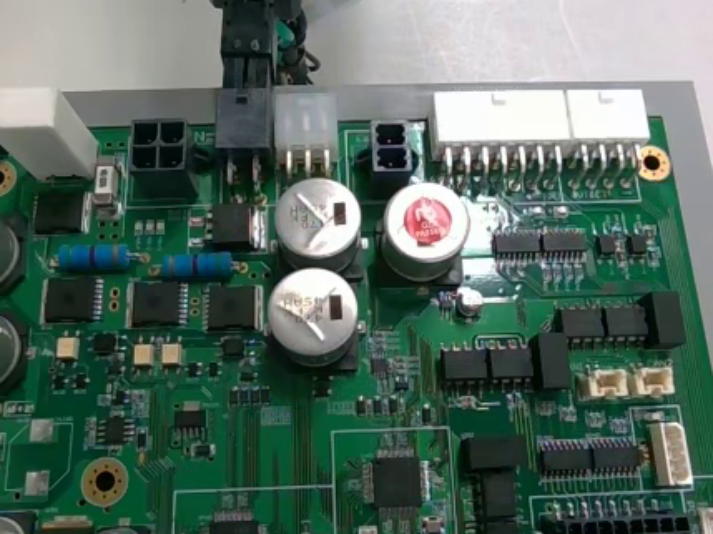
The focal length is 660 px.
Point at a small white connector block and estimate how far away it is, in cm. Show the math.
Pixel: (670, 451)
Edges: (665, 422), (676, 486)
Span in pixels = √((676 − 665)² + (486 − 422)²) = 65 px
Real span ≈ 1.3 cm
Distance from the camera = focal length × real span / span in pixels = 660 × 1.3 / 65 = 13.2 cm
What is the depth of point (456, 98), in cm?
14.9
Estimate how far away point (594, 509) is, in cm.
13.3
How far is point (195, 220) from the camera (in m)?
0.149
